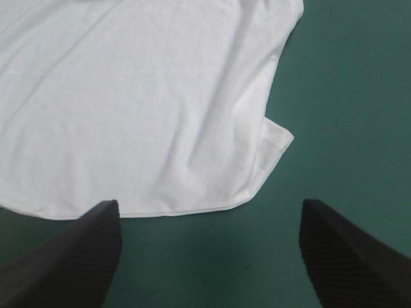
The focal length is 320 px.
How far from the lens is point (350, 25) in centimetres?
38.7

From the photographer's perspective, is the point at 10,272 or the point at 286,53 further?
the point at 286,53

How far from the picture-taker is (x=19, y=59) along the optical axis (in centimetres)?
37.5

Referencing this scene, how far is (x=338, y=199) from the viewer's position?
32.9cm

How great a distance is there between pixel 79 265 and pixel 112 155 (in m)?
0.27

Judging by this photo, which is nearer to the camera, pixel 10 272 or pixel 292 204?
pixel 10 272

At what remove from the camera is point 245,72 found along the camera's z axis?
0.36 metres

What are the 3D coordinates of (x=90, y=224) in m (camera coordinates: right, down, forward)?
(-0.035, 0.026, 0.098)

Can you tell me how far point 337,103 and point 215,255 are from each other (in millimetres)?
213

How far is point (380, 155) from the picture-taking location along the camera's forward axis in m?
0.34

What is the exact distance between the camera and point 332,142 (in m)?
0.35

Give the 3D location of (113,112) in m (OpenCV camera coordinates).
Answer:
(-0.103, -0.030, 0.358)

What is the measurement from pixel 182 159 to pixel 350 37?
247 millimetres

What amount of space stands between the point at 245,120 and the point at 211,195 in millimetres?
91

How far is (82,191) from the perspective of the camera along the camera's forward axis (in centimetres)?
33.6

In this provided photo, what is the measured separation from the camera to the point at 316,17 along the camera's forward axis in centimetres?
39.1

